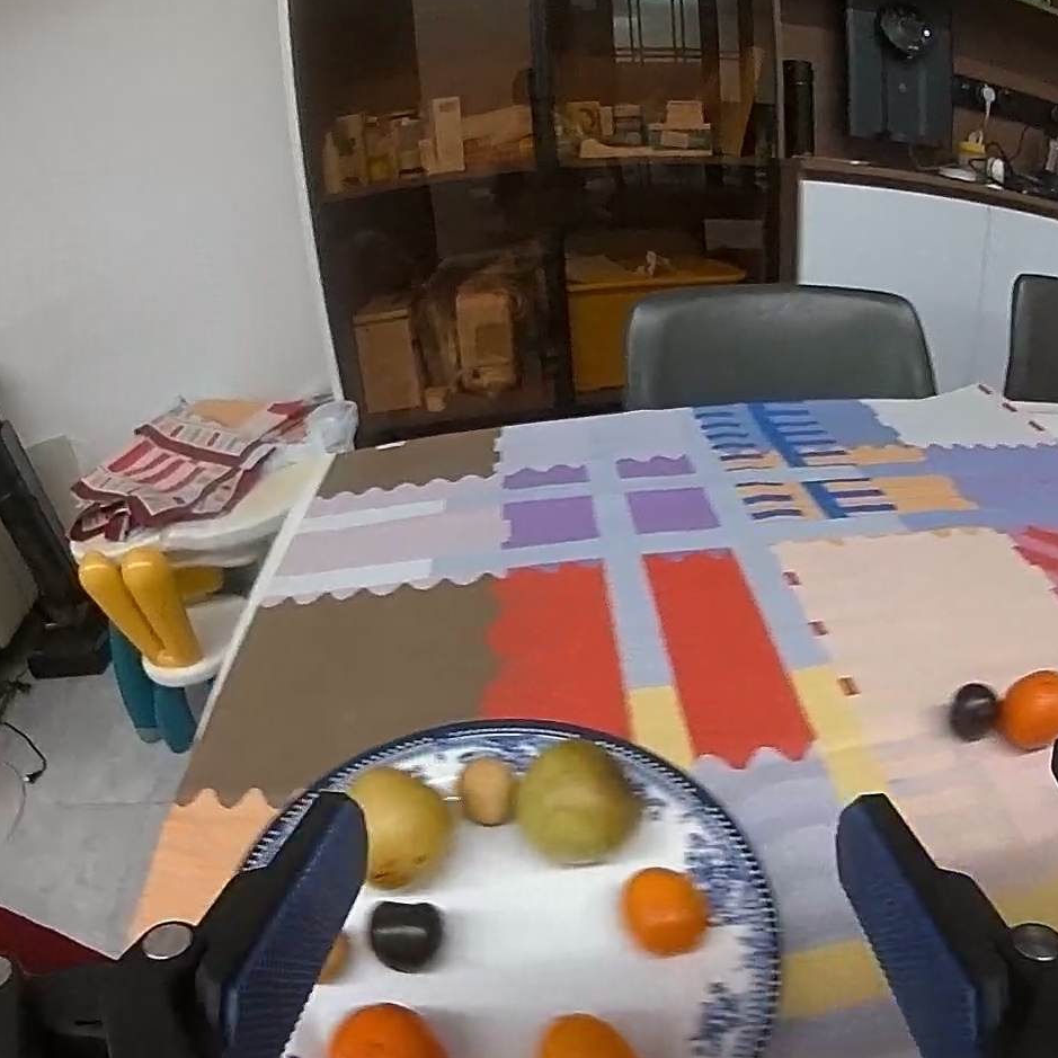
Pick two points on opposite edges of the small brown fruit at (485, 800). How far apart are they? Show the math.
True size ≈ 3.0 cm
Endpoints: (485, 756), (485, 826)
Apparent size = 826 - 756 = 70 px
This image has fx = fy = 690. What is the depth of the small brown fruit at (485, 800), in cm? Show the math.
Distance from the camera = focal length · true size / apparent size = 690 · 3.0 / 70 = 29.6 cm
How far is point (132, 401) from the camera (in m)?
1.385
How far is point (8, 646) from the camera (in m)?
1.521
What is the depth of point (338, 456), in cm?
62.6
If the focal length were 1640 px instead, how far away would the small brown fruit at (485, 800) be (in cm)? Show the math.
Distance from the camera = focal length · true size / apparent size = 1640 · 3.0 / 70 = 70.3 cm
